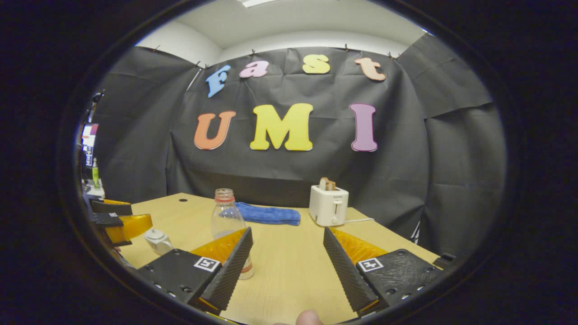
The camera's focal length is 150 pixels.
**Question:** Quick one: the surface at x=276, y=228 nearer the lens than the surface at x=208, y=186?
[A] No [B] Yes
**Answer:** B

**Question:** From the viewpoint of this shot, is the surface at x=258, y=237 under 20cm away?
[A] No [B] Yes
**Answer:** A

**Question:** How far off is the surface at x=226, y=158 from whoever took this picture?
[A] 136cm [B] 88cm
**Answer:** B

**Question:** Tell me which of the surface at x=243, y=156 and the surface at x=313, y=276 sits nearer to the lens.
[A] the surface at x=243, y=156 [B] the surface at x=313, y=276
**Answer:** B

**Question:** Depth reading at the surface at x=247, y=86?
[A] 45cm [B] 12cm [C] 24cm [D] 84cm
**Answer:** D

